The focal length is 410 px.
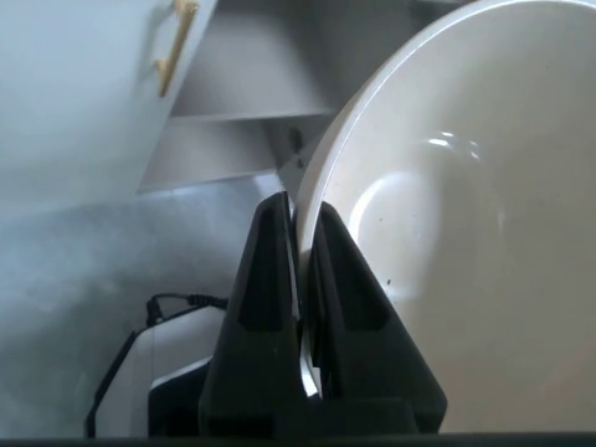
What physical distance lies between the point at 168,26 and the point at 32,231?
637 mm

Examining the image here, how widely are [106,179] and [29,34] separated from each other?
391mm

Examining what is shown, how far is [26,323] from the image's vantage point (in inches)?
30.27

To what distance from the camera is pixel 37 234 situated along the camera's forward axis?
2.707 ft

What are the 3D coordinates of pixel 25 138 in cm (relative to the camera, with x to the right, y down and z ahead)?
(-35.5, -11.1, 50.2)

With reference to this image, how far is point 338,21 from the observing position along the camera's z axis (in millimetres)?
807

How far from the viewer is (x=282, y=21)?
32.60 inches

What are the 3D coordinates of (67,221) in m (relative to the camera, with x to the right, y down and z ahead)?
(-0.512, -0.004, 0.864)

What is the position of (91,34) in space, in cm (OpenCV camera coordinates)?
(-19.9, -18.2, 37.7)

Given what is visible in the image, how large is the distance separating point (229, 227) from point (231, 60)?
45.2 centimetres

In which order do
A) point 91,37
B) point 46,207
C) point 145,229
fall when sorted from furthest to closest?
point 145,229
point 46,207
point 91,37

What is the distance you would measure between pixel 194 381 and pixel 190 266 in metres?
0.350

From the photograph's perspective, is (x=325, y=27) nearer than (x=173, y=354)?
No

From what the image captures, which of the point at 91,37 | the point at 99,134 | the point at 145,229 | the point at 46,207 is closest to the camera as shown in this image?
the point at 91,37

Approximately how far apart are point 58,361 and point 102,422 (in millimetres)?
249

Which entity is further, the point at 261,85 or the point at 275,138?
the point at 275,138

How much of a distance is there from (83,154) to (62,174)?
0.074 m

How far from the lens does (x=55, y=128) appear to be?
0.505m

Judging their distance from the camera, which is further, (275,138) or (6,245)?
(275,138)

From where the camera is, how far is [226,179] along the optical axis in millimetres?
1092

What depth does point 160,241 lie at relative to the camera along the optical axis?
0.961m

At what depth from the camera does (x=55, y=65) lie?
1.301 feet

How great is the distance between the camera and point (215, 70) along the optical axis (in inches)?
28.20
